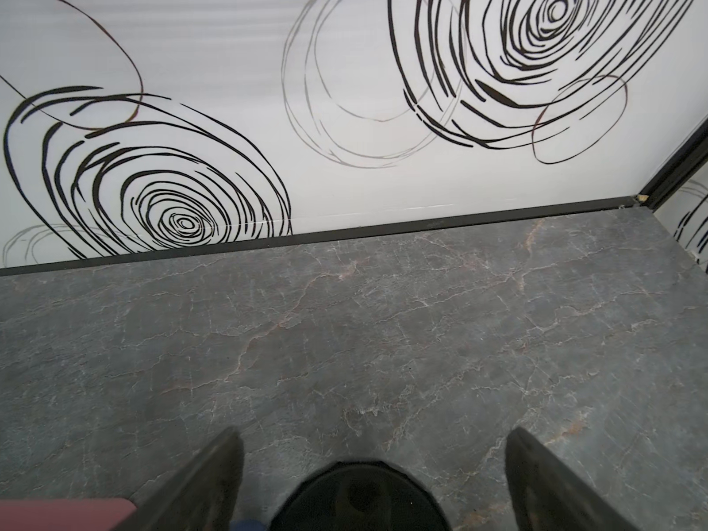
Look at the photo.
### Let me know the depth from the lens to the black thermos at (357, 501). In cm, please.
It's about 9.2 cm away.

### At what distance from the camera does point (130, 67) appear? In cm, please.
Maybe 30.6 cm.

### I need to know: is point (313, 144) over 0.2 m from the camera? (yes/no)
yes

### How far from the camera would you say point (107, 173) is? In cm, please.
Maybe 38.6 cm.

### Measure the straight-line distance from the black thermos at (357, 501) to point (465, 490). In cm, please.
About 24.3 cm, straight-line.

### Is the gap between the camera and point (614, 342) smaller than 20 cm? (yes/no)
no

